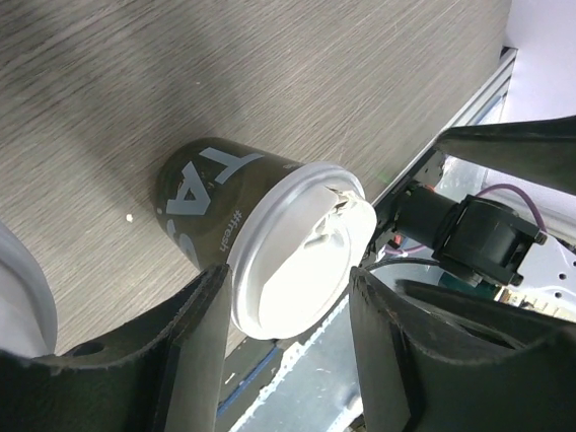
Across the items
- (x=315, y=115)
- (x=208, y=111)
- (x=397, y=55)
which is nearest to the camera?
(x=208, y=111)

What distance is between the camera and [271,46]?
9.45 inches

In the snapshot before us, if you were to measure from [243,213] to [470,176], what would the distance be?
0.614 m

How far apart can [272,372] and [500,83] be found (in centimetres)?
52.2

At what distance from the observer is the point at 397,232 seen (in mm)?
491

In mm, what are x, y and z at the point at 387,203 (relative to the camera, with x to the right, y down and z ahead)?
(115, -14, 455)

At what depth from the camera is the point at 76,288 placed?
0.703 feet

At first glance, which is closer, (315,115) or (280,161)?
(280,161)

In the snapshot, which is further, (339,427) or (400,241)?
(339,427)

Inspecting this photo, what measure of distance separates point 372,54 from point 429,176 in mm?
234

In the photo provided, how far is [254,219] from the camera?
0.504 ft

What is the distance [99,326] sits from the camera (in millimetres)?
237

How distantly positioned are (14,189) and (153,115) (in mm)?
71

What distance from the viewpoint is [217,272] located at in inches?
5.15

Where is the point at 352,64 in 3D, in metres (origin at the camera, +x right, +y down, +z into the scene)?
(0.050, -0.117, 0.306)

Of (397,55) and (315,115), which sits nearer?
(315,115)

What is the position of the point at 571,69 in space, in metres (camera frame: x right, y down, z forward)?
(0.390, -0.202, 0.535)

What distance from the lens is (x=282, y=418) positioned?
0.518 metres

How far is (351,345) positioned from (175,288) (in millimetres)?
398

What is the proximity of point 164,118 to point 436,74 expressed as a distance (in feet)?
1.055

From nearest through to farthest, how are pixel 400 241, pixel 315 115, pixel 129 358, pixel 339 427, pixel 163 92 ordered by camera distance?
pixel 129 358 < pixel 163 92 < pixel 315 115 < pixel 400 241 < pixel 339 427

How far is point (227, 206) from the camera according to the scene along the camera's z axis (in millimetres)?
170

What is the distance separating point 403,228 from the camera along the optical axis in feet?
1.535
